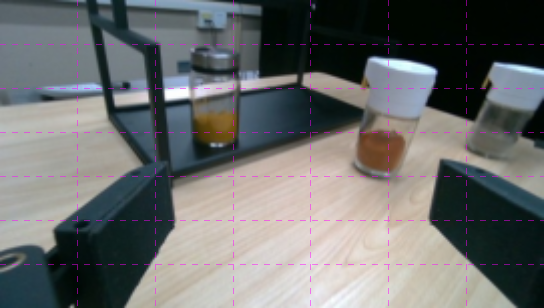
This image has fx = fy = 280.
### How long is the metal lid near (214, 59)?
Approx. 0.058 m.

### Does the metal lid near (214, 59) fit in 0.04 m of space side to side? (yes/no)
Yes.

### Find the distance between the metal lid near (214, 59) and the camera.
Approx. 0.335 m.

